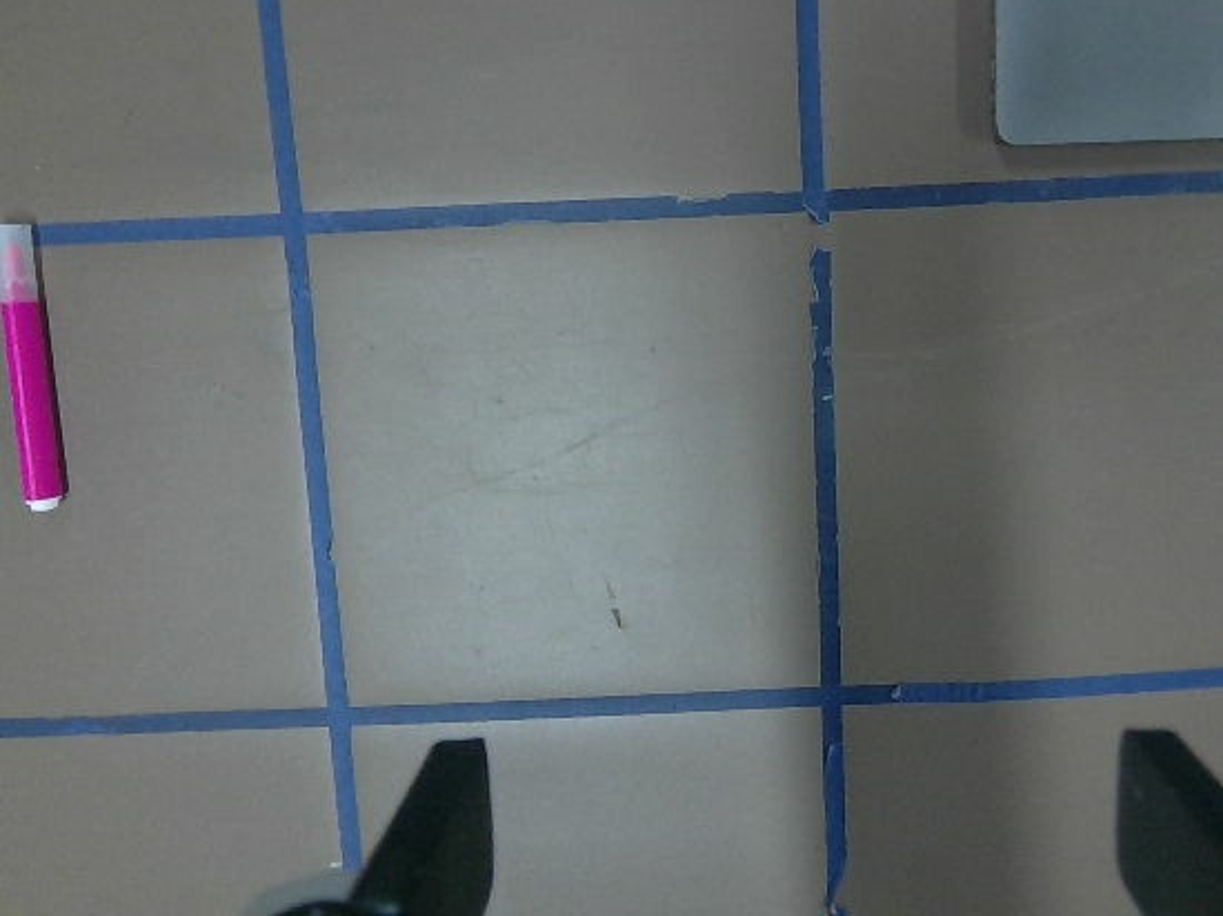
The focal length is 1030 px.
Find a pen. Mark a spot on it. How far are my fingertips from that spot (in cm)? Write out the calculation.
Where the fingertips would meet: pixel (797, 756), depth ~ 16.0 cm
Pen: pixel (27, 336), depth ~ 47.2 cm
Forward = object depth - fingertip depth = 47.2 - 16.0 = 31.2 cm
Right of the fingertips ~ -32.9 cm
Down from the fingertips ~ -8.0 cm
Distance = sqrt(forward**2 + right**2 + down**2) = sqrt(31.2**2 + (-32.9)**2 + (-8.0)**2) = 46.0 cm
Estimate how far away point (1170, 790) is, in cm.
12.8
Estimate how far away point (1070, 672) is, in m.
0.504
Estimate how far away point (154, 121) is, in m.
0.467
